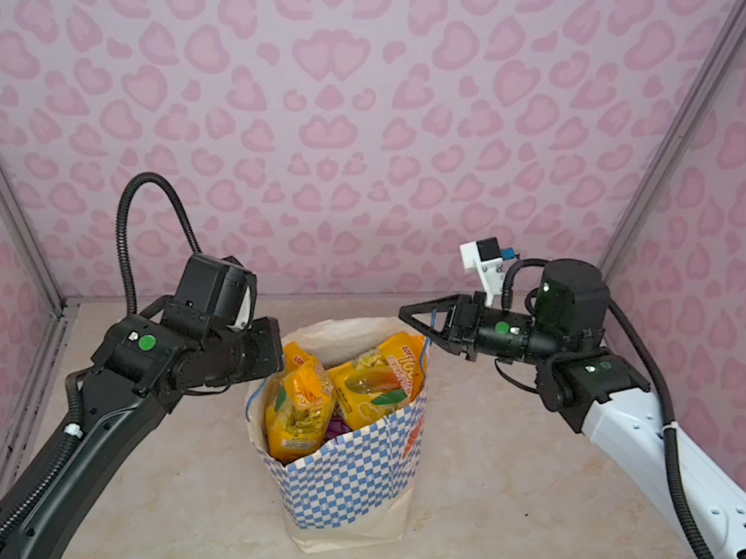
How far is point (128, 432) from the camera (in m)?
0.466
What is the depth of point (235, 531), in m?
0.903
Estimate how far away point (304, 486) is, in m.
0.725
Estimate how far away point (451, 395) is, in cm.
107.3
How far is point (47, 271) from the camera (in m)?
1.179
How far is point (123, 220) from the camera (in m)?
0.527
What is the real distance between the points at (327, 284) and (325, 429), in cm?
49.9
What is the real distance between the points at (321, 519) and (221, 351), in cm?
33.0
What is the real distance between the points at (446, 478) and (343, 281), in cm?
49.2
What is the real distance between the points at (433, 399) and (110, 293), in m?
0.733
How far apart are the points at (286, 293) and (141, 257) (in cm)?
32.0
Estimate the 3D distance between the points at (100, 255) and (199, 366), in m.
0.763
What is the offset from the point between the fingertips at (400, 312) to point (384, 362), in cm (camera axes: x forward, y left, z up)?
14.1, -0.1, -6.7
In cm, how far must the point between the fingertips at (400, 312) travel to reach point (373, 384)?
15.8
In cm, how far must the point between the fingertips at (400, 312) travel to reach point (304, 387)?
16.0
